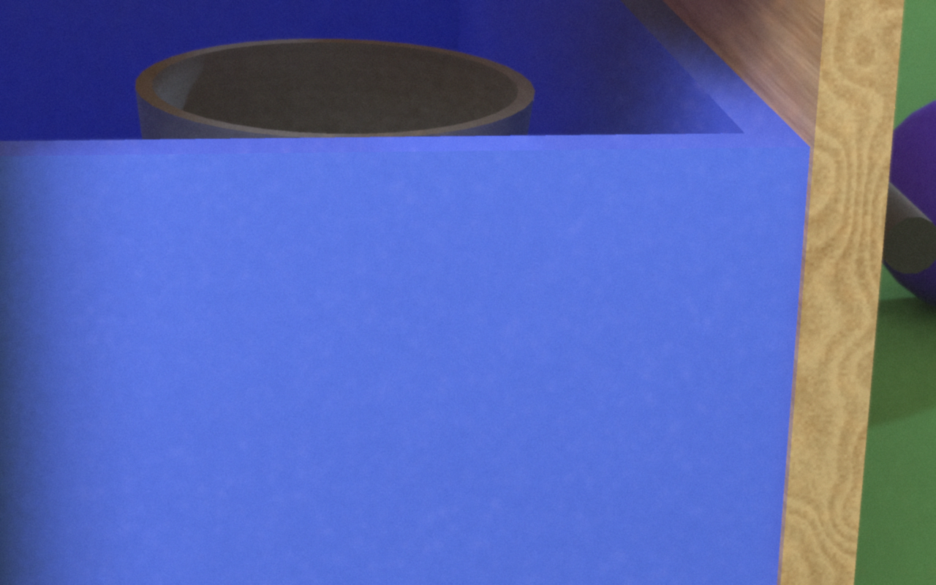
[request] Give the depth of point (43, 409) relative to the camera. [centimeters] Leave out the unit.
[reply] 39.3
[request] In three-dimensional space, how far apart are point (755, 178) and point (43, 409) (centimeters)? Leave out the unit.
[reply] 11.2
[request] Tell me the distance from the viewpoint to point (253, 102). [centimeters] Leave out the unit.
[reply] 50.4
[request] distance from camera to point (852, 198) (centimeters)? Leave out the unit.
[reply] 39.9
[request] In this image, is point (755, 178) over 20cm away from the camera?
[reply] yep
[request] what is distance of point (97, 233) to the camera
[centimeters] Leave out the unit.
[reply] 38.5
